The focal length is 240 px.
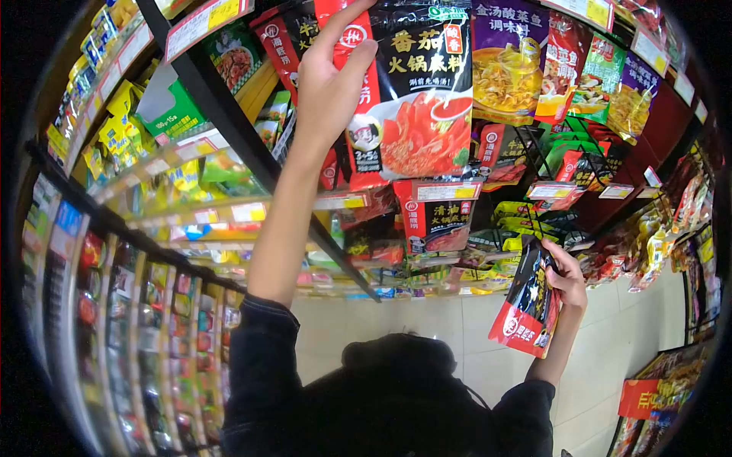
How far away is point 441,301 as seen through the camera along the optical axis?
1405 mm

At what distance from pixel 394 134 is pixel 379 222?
49.9 centimetres

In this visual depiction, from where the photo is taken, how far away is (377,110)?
0.216 metres

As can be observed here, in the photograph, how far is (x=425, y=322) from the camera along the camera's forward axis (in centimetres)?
144.1

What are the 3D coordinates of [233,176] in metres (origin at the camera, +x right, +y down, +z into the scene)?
(-0.262, -0.089, 0.375)

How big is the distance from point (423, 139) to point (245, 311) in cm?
32.2

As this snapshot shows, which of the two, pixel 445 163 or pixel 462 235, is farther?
pixel 462 235

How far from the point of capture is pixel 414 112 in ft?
0.702

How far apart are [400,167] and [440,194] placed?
3.88 inches

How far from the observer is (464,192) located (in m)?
0.317

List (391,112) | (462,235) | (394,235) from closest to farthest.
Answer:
(391,112) < (462,235) < (394,235)

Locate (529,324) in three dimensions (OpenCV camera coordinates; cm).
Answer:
(22.6, 14.6, 26.1)

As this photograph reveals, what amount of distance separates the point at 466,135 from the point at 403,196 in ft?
0.621

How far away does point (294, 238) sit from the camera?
260mm

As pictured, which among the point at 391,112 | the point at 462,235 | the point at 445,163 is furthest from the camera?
the point at 462,235

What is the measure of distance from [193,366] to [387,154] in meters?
1.506

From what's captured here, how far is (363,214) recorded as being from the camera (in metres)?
0.565

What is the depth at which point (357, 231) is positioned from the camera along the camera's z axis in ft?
2.351

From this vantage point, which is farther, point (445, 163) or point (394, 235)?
point (394, 235)

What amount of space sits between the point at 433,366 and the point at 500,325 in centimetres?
34.2

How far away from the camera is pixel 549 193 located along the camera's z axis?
0.992 feet

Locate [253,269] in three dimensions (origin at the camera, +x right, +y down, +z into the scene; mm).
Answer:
(-157, 60, 273)
